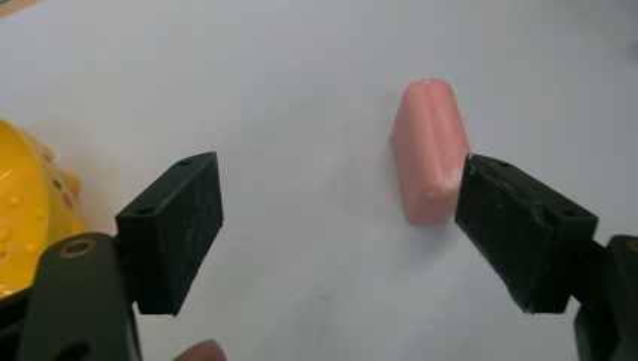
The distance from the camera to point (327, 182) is 225 mm.
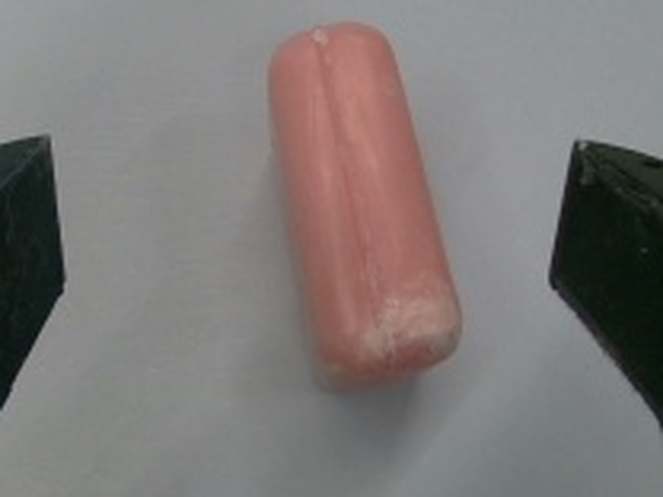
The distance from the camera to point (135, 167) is 198 mm.
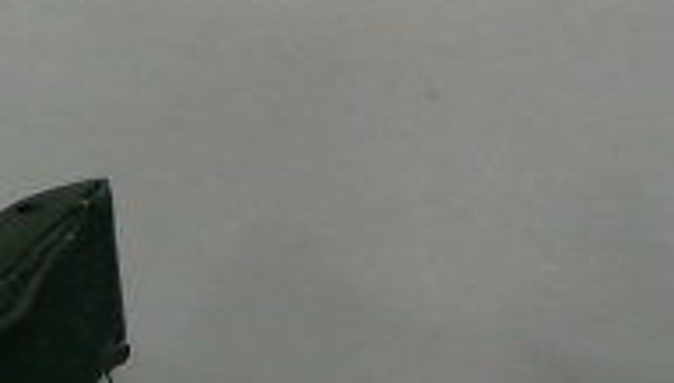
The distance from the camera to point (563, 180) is 142 mm.
